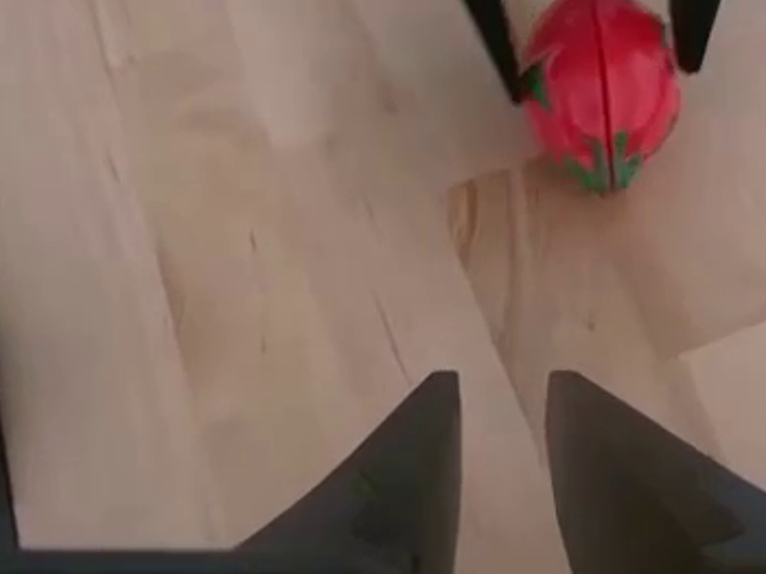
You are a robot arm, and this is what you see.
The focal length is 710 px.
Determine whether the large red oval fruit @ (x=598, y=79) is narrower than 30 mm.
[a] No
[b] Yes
a
